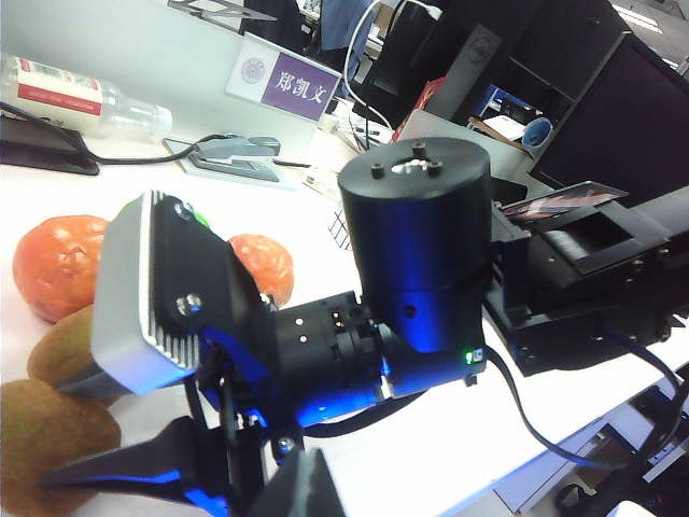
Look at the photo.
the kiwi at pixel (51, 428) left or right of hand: left
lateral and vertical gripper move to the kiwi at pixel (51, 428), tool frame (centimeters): left 12.3, then down 8.8
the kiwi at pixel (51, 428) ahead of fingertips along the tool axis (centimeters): 8.6
